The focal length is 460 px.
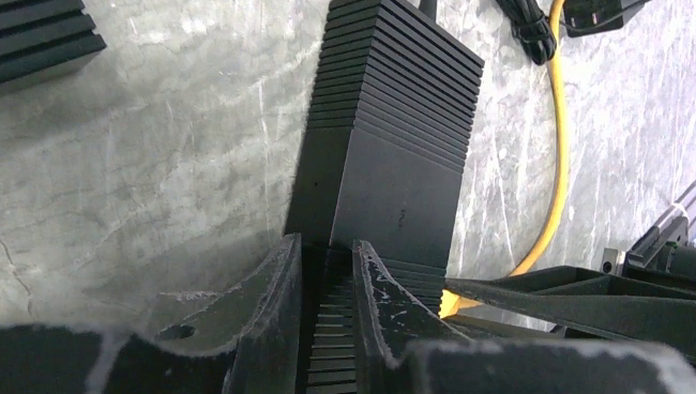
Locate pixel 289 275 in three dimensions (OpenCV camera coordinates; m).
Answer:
(-0.013, 0.018, 0.107)

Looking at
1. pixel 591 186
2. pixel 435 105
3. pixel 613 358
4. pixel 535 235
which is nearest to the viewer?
pixel 613 358

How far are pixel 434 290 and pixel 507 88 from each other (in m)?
0.14

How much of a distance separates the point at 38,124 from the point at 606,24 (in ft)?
1.06

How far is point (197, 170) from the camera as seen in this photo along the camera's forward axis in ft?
0.47

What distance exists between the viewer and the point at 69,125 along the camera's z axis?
4.64 inches

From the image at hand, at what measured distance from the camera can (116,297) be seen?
128 millimetres

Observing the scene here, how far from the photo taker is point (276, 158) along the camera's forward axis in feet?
0.53

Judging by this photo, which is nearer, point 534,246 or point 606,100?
point 534,246

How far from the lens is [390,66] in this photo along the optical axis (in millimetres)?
163

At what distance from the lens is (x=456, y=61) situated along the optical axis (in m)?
0.19

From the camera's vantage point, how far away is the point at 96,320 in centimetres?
12.5

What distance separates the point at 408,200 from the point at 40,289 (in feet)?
0.38

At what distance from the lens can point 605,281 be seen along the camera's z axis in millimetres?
216

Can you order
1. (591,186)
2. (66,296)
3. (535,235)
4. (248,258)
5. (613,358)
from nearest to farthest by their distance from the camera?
(613,358)
(66,296)
(248,258)
(535,235)
(591,186)

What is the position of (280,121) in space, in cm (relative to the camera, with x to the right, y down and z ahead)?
(-2.4, -2.6, 16.1)

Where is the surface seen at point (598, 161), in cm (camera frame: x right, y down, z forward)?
(19.7, -2.8, 36.2)

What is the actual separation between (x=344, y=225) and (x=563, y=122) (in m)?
0.22

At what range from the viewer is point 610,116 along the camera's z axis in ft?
1.23

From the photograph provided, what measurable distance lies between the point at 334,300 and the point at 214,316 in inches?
0.94

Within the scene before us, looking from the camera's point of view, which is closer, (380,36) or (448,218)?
(380,36)

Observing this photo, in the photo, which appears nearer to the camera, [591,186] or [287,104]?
[287,104]

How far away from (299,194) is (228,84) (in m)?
0.04
